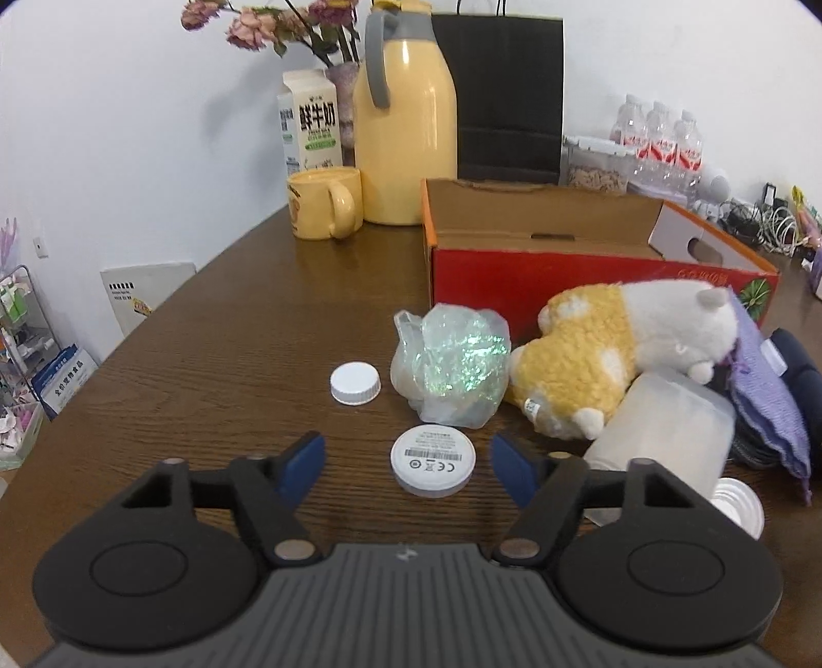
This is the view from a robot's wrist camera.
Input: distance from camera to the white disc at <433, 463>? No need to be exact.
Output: About 17 centimetres.
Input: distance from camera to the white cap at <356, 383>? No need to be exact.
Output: About 22 centimetres.
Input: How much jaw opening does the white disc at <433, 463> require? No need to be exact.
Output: About 4 centimetres.
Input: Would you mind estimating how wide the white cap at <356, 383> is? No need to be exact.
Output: About 3 centimetres.
